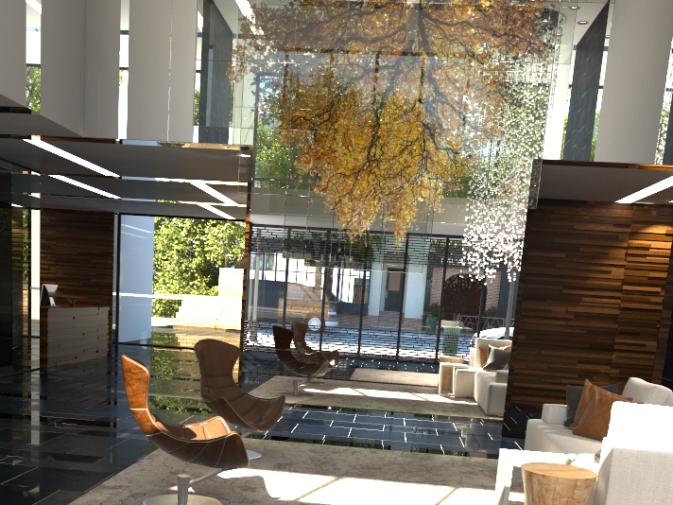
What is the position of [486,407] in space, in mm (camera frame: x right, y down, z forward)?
(1579, 1597, 8506)

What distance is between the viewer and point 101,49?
901cm

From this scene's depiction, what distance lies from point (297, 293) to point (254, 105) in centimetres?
192

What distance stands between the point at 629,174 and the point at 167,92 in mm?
4897

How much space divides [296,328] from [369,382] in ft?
3.15

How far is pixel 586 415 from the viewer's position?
612 centimetres

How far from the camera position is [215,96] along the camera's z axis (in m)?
7.95

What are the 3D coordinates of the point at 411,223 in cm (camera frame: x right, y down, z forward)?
(68, -24, 775)

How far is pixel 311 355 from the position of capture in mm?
8672

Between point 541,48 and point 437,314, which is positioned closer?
point 541,48

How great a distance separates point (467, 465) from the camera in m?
6.73

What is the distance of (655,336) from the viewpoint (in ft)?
37.0

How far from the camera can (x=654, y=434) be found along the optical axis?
174 inches

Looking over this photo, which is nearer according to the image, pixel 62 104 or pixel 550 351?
pixel 62 104

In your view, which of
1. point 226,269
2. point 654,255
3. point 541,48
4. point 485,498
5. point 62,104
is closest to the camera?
point 485,498

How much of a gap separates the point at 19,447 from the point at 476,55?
202 inches

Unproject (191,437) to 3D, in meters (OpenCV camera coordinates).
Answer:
(-0.92, 1.14, 5.03)

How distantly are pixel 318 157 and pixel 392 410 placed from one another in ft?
8.86

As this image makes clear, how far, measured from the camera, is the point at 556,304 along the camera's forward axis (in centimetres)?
1140

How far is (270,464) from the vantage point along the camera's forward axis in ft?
20.3

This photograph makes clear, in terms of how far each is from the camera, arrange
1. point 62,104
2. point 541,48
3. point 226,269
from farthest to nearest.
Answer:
point 226,269
point 62,104
point 541,48

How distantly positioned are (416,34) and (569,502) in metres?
4.92

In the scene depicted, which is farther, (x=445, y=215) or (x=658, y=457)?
(x=445, y=215)
